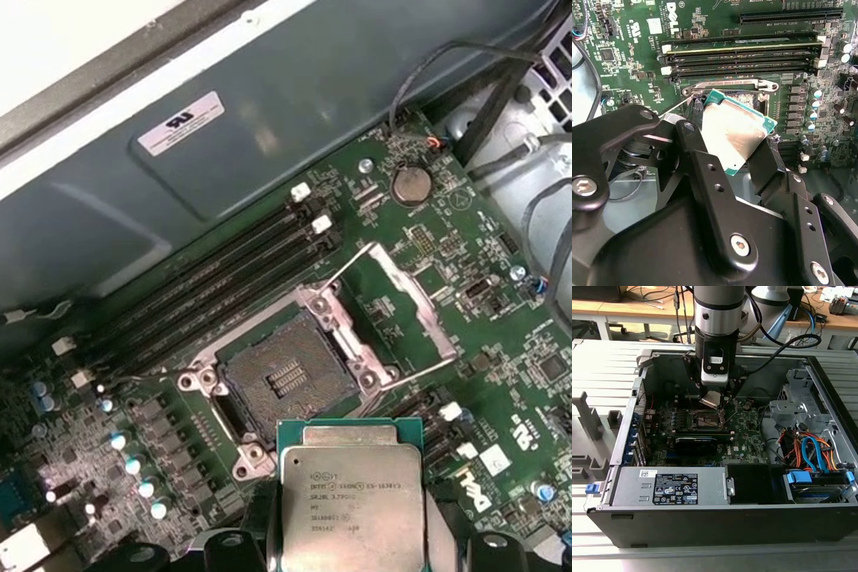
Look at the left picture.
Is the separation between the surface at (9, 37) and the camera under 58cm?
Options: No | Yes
Yes
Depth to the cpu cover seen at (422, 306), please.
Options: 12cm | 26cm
26cm
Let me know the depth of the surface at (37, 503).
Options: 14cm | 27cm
27cm
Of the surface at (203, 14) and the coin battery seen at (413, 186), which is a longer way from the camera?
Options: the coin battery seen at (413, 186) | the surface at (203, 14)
the coin battery seen at (413, 186)
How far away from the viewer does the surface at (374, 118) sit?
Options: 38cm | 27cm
27cm
